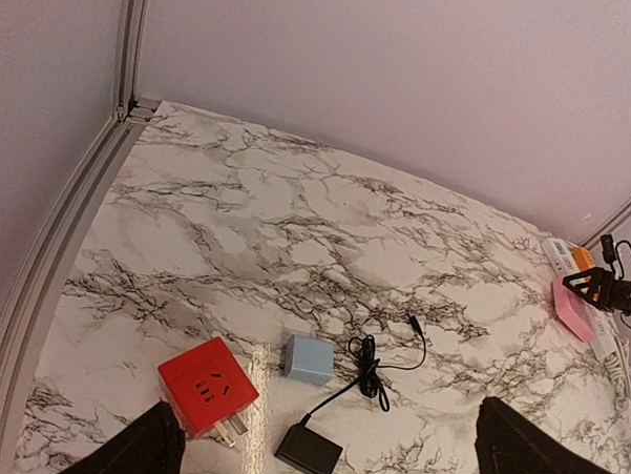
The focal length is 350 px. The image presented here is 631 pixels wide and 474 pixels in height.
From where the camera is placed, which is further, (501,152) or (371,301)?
(501,152)

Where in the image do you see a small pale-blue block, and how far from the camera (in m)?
(307, 361), 0.321 m

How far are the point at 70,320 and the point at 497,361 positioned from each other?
0.532m

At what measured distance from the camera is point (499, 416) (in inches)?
3.05

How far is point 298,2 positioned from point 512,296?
58.5cm

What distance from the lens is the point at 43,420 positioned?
213mm

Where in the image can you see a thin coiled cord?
[370, 378]

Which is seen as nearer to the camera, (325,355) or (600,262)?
(325,355)

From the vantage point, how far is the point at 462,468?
32.4cm

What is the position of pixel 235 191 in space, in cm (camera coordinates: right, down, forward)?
(-10.5, -6.0, 45.9)

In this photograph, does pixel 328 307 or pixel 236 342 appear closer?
pixel 236 342

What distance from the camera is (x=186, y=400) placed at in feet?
0.754

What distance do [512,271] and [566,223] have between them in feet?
1.196

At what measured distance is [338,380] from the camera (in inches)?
13.71

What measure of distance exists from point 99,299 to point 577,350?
2.554 feet

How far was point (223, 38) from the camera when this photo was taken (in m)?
0.466

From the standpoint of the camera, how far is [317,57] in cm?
49.8

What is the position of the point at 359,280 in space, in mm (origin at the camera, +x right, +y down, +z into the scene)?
(56, 54, 444)

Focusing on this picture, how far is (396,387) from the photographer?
1.200ft
